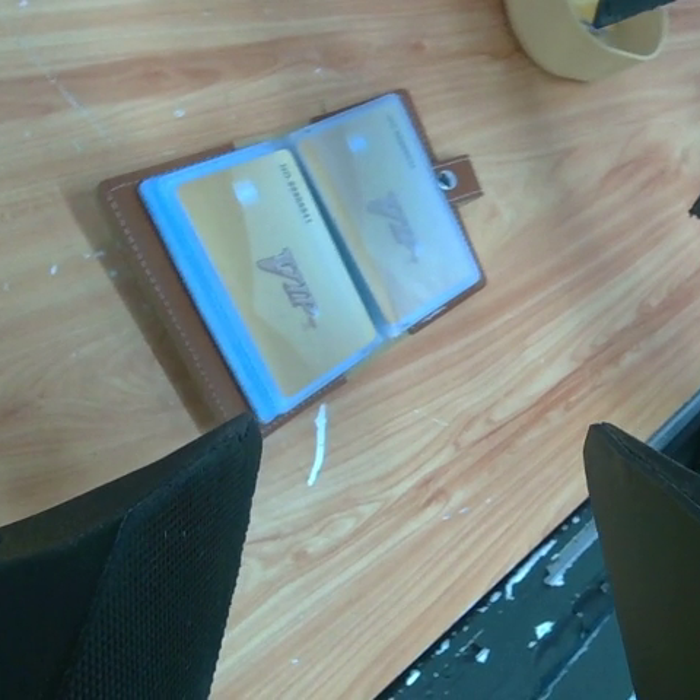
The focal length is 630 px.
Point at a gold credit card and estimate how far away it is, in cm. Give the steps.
Location: (250, 204)
Edges: (231, 168), (332, 370)
Span in the image = √((332 - 231)² + (370 - 168)²) = 226 px
Real span ≈ 8.5 cm
Depth = focal length · real span / span in the image = 630 · 8.5 / 226 = 23.7 cm
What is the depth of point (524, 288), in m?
0.34
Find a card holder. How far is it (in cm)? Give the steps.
Location: (245, 298)
Edges: (261, 141), (373, 350)
Span in the image = √((373 - 261)² + (350 - 141)²) = 237 px
Real span ≈ 9.4 cm
Depth = focal length · real span / span in the image = 630 · 9.4 / 237 = 25.0 cm
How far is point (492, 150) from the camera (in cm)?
33.8
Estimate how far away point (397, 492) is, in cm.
28.5
